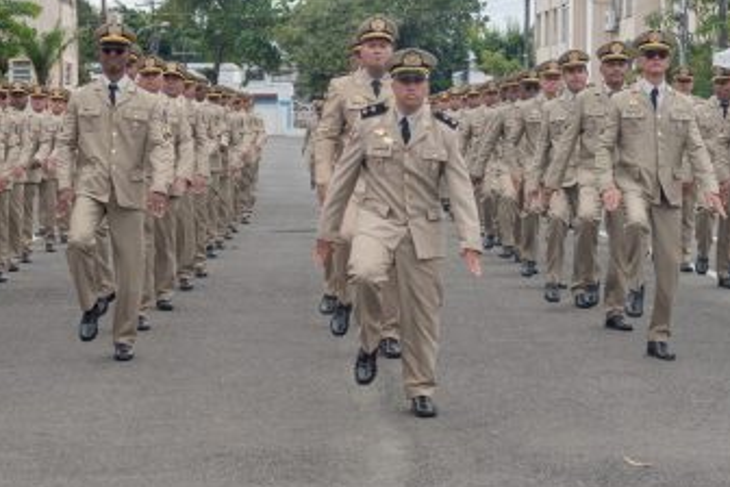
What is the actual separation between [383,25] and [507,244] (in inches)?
387

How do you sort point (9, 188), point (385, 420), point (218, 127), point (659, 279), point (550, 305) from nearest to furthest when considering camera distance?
1. point (385, 420)
2. point (659, 279)
3. point (550, 305)
4. point (9, 188)
5. point (218, 127)

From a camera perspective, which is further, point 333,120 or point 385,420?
point 333,120

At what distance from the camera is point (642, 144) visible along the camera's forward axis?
509 inches

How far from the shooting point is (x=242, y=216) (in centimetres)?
2818

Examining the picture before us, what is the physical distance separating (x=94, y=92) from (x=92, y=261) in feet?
3.81

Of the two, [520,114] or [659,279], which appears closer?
[659,279]

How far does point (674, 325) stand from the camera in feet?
45.0

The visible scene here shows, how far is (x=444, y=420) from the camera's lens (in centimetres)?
924

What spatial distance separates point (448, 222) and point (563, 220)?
14.0 meters

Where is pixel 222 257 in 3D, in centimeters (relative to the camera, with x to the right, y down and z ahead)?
(-160, 16, 2067)

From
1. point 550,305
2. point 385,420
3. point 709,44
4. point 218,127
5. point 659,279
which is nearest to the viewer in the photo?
point 385,420

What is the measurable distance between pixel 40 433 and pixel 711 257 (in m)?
13.1

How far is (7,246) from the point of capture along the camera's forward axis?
18.7 meters

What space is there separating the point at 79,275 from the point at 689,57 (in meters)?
41.0

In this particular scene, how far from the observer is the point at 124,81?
12.8 metres

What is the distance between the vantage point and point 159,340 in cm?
1275

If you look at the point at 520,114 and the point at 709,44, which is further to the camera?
the point at 709,44

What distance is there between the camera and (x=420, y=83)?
972 cm

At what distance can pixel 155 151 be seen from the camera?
12295 millimetres

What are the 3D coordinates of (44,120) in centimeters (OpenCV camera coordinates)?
(-357, -137, 2043)

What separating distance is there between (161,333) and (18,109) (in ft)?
24.3

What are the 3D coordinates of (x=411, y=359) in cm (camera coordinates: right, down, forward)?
(24, 60, 947)
